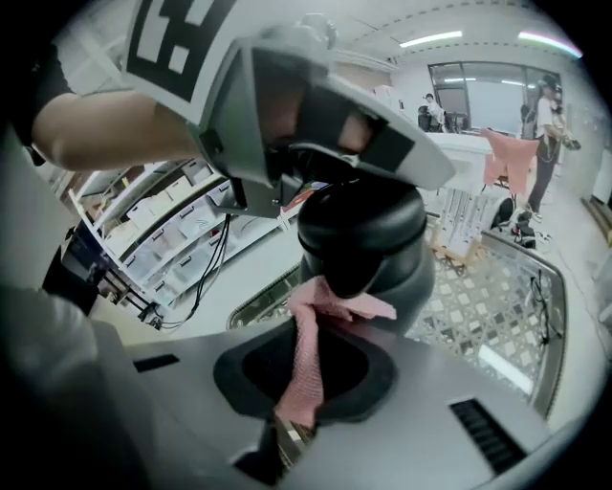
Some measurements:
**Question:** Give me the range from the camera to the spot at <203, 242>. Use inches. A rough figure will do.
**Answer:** ~57 inches

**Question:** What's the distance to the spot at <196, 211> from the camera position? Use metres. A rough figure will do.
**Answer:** ~1.24 metres

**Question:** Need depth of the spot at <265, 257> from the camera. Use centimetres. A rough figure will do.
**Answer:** ~167 centimetres

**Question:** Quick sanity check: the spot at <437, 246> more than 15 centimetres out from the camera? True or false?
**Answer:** True

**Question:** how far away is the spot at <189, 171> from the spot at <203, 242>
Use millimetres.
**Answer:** ~784 millimetres

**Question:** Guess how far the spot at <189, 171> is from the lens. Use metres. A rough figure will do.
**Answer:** ~1.12 metres

